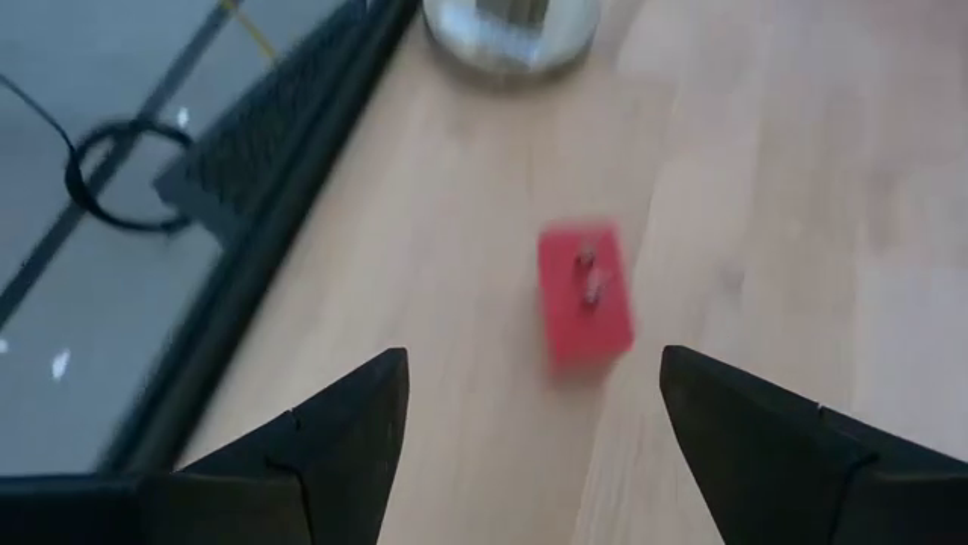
The lateral offset of the red block at [586, 295] from the gripper fingertips is 0.8 in right.
